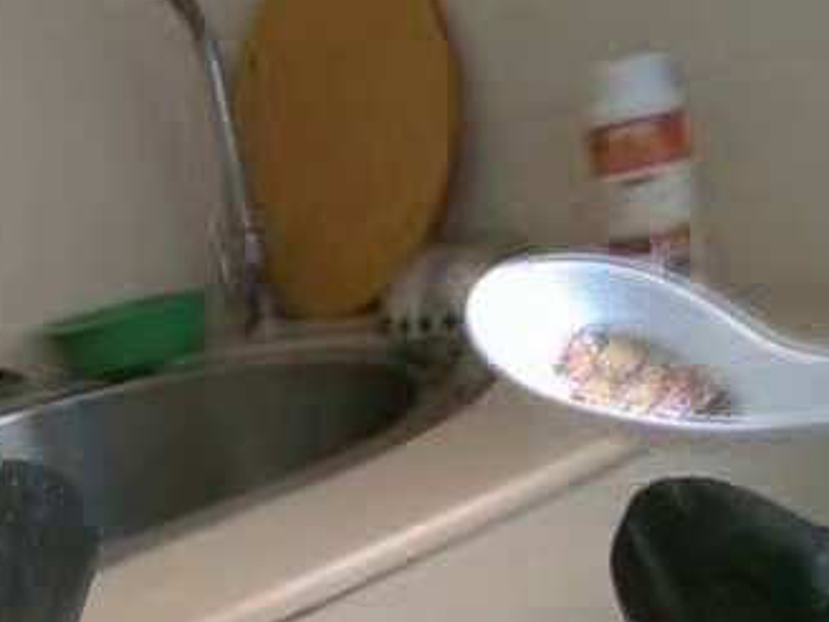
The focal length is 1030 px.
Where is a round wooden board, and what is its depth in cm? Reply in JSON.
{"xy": [332, 190], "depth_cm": 81.0}
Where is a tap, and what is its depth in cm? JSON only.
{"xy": [238, 246], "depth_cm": 85.4}
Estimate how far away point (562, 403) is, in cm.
21.6
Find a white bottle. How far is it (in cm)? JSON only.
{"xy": [643, 152], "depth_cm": 51.6}
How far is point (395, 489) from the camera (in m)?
0.362
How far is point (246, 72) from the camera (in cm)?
87.2
